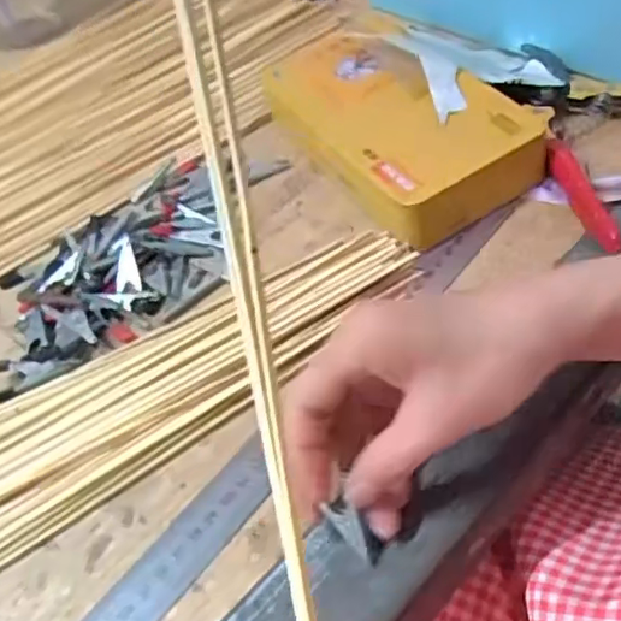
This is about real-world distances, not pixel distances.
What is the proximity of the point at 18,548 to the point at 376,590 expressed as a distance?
0.168 m

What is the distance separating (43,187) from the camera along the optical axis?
0.527m

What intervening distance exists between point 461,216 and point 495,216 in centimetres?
2.3

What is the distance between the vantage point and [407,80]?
458 mm

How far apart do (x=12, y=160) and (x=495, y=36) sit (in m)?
0.349

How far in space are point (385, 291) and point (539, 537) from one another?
0.151m

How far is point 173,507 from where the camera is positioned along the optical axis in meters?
0.360

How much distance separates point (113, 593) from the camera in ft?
1.115

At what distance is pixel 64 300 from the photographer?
0.440 m

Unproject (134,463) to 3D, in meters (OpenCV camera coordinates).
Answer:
(-0.080, 0.074, 0.373)

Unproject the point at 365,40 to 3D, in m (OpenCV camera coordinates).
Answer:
(0.040, -0.180, 0.488)

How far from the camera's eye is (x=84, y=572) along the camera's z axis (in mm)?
349

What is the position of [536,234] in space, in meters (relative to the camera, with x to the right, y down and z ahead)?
(0.133, -0.044, 0.409)

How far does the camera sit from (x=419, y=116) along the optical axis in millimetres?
436

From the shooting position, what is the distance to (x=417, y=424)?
27.9 centimetres

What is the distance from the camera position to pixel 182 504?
14.17 inches
